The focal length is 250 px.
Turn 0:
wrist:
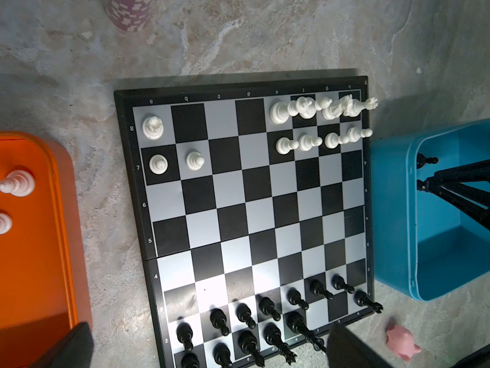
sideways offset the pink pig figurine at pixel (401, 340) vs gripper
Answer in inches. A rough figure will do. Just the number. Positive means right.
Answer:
11
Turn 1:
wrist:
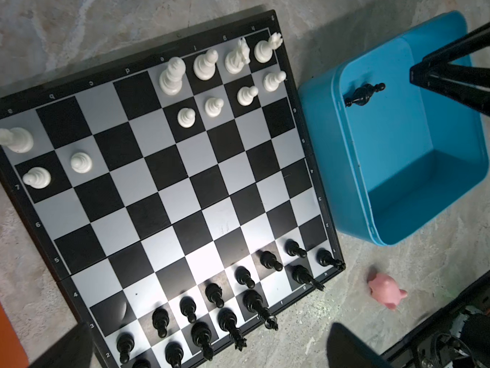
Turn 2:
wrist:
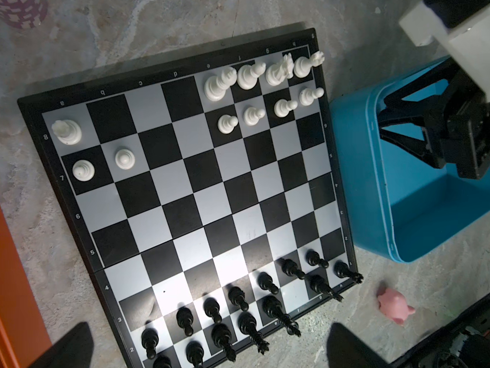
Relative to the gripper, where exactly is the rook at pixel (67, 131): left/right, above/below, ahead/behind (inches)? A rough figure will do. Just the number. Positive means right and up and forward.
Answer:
-4, 2, 4
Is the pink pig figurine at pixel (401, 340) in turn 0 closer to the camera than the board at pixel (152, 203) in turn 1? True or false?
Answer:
false
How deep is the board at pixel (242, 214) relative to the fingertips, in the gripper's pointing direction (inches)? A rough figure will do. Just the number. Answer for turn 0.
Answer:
6
